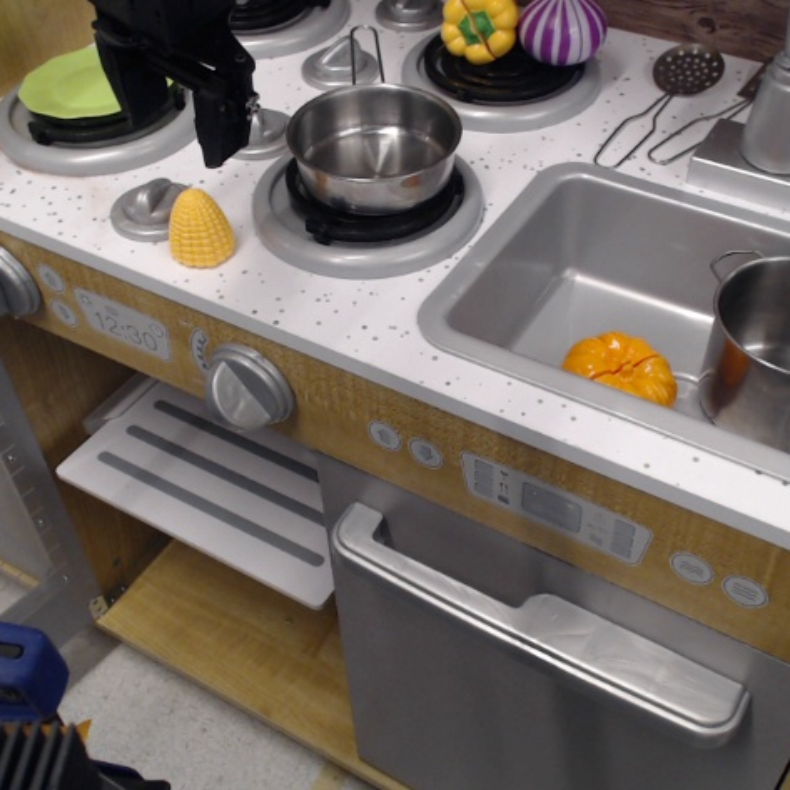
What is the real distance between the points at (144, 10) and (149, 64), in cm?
4.1
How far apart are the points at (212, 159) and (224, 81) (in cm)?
4.8
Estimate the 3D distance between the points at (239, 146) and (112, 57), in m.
0.074
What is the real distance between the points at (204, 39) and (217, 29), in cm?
1.0
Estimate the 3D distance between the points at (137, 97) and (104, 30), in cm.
3.8
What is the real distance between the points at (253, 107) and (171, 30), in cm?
5.0
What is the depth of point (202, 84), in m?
0.496
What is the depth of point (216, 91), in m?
0.486
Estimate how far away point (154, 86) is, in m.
0.541
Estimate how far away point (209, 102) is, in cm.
48.6
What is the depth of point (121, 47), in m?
0.507
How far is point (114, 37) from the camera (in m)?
0.505
